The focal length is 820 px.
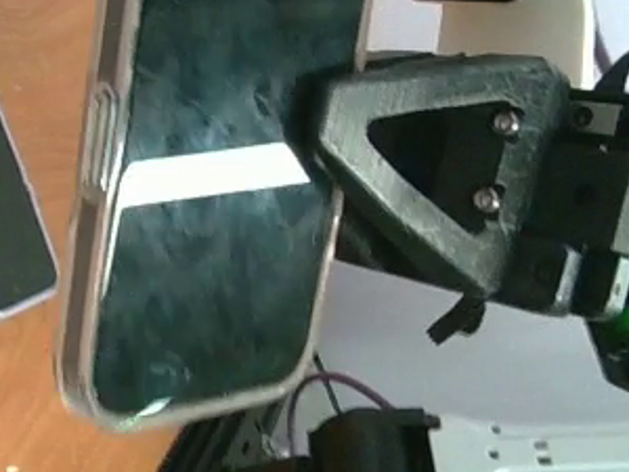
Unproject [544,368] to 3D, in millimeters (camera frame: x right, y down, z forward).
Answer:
(217, 127, 824)

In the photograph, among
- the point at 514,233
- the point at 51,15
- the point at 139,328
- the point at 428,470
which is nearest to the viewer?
the point at 139,328

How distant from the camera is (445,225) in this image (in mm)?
216

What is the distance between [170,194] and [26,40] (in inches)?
16.03

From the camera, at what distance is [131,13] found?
14.4cm

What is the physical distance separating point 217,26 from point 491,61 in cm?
8.7

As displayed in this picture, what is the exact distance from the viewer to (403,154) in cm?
24.1

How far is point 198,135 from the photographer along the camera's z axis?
0.16 metres

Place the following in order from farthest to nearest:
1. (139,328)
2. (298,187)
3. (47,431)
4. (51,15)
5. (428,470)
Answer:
(51,15) > (428,470) > (47,431) > (298,187) > (139,328)

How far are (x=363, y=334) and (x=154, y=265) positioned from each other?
0.71 m

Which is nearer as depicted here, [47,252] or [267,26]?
[267,26]

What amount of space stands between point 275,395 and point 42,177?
33.7cm

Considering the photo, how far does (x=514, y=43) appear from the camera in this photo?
259mm

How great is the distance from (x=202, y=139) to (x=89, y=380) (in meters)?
0.05

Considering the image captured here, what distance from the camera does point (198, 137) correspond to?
16.2 cm

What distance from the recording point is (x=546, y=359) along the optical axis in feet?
2.69

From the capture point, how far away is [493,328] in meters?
0.83

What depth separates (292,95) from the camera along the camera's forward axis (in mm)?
180

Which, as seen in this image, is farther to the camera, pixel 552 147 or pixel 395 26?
pixel 395 26

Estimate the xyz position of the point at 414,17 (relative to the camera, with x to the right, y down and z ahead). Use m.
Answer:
(0.086, -0.193, 0.740)

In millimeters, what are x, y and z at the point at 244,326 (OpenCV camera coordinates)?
(-16, 20, 182)

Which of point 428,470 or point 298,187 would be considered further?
point 428,470

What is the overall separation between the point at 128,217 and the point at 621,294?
5.67 inches
